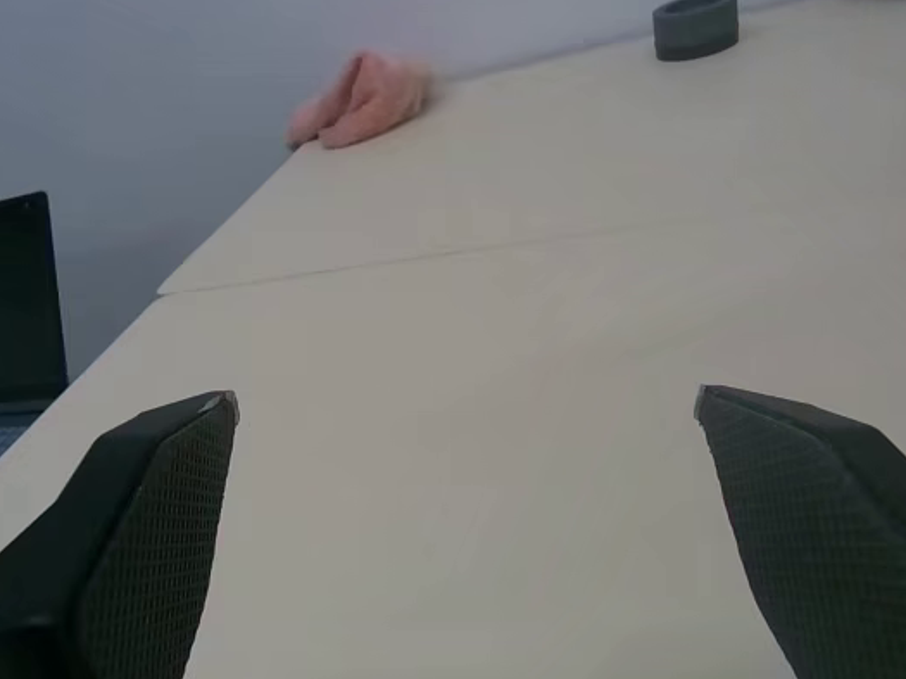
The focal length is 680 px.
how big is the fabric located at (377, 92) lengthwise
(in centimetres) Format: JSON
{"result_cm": 15.7}
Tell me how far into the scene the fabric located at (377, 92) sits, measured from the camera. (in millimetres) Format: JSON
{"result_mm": 627}
